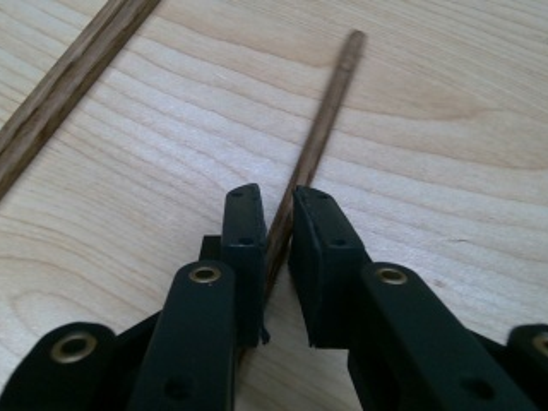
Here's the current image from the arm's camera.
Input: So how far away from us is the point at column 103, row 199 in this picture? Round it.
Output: 11 cm
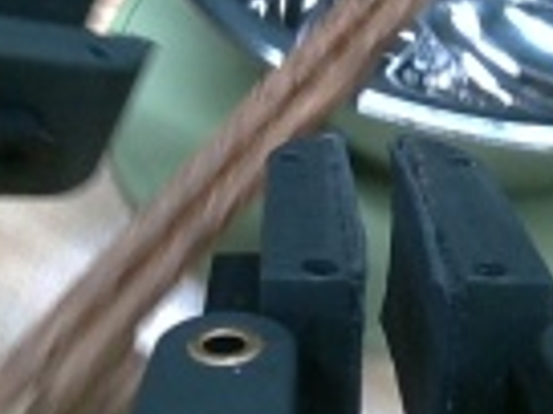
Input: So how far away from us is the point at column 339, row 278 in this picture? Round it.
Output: 7 cm
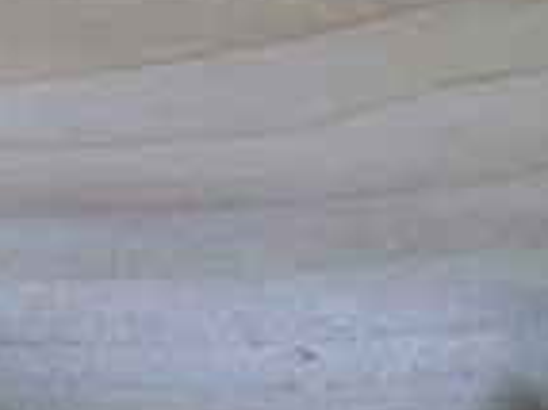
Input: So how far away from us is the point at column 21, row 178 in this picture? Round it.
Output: 11 cm
